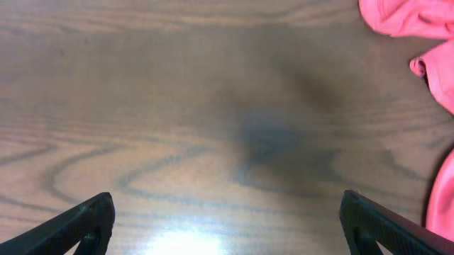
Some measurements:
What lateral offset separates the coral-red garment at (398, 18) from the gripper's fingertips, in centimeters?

Right 21.4 cm

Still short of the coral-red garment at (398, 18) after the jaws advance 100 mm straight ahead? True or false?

True

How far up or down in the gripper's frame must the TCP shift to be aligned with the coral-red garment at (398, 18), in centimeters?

Up 7.6 cm

